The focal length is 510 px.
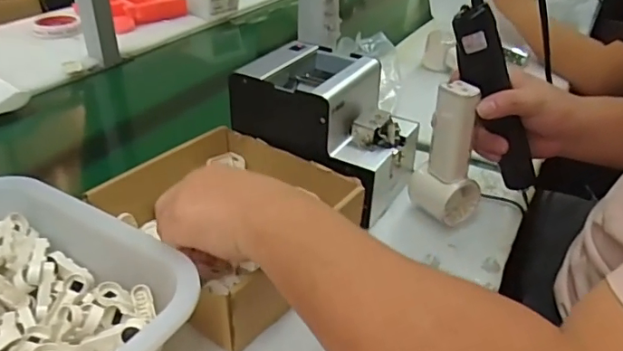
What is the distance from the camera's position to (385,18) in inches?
85.73

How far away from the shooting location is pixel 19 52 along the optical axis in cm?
98.6

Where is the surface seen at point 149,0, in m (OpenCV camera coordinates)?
(-0.352, -0.382, 1.107)

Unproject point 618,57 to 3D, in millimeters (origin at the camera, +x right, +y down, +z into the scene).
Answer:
(480, -185, 794)

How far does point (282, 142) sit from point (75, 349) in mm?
277

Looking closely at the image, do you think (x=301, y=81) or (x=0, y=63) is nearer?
(x=301, y=81)

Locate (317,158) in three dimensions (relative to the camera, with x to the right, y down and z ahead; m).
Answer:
(0.006, -0.017, 0.527)

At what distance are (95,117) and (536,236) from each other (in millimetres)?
776

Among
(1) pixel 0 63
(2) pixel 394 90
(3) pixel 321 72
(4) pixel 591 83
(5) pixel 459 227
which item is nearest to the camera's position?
(5) pixel 459 227

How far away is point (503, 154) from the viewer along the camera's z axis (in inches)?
20.29

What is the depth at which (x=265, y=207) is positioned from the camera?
0.352 metres

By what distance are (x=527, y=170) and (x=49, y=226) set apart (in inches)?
18.68

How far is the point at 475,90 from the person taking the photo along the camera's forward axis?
0.485 metres

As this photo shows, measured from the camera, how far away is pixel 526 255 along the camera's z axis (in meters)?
0.702

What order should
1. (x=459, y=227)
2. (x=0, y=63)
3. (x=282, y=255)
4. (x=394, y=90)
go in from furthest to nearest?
(x=0, y=63) → (x=394, y=90) → (x=459, y=227) → (x=282, y=255)

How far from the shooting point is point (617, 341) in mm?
212

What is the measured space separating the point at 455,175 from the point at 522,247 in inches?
10.42

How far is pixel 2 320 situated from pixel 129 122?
0.644 metres

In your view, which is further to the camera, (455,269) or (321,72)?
(321,72)

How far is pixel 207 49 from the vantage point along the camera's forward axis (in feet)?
3.885

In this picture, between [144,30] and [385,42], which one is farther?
[144,30]

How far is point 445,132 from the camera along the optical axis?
513mm

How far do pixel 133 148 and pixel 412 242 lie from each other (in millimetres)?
668
